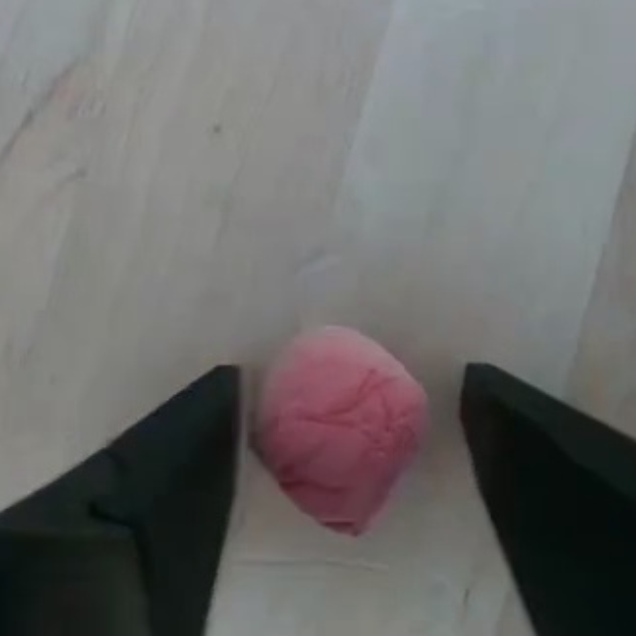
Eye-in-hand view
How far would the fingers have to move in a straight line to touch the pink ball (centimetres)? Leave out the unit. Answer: 2.6
